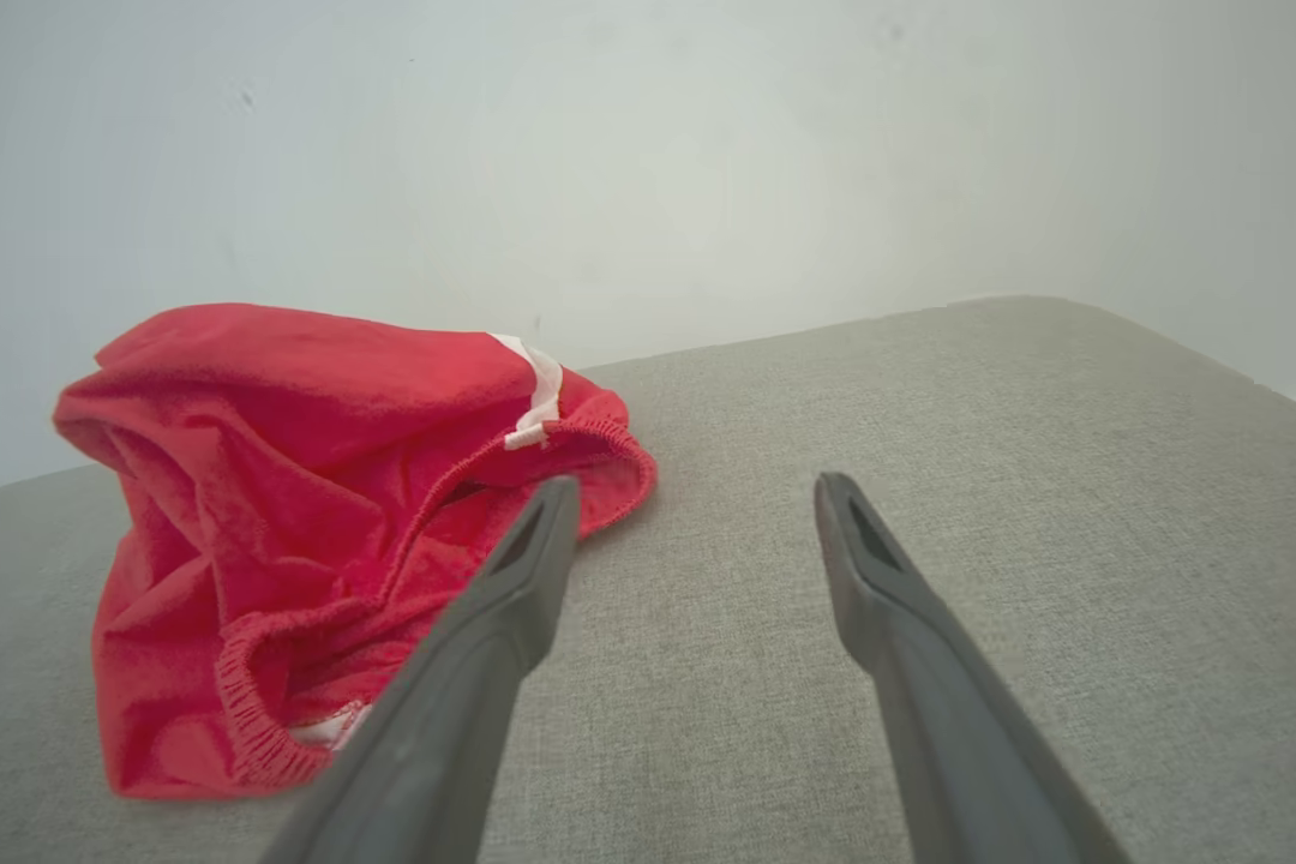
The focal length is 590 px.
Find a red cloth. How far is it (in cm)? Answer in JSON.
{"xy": [298, 430], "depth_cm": 21.9}
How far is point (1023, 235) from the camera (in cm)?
61.9
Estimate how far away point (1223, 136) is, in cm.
57.8
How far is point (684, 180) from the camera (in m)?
0.570
